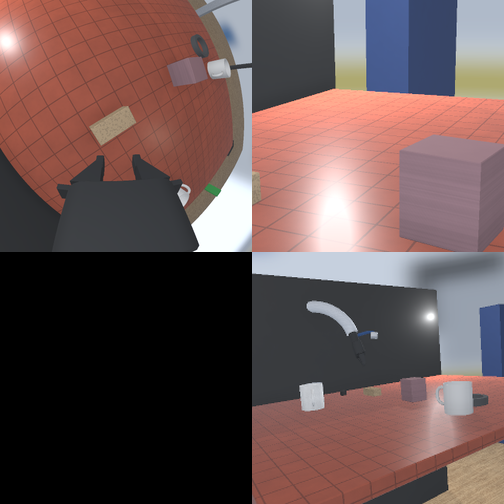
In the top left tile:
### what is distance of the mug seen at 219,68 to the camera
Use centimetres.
I'd estimate 35.9 centimetres.

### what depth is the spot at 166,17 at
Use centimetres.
It's about 30.1 centimetres away.

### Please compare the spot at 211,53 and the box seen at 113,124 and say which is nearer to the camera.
The box seen at 113,124, it seems.

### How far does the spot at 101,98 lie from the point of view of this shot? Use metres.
Maybe 0.258 metres.

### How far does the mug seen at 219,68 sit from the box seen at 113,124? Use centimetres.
Estimated: 48.5 centimetres.

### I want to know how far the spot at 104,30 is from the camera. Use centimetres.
That's 23.5 centimetres.

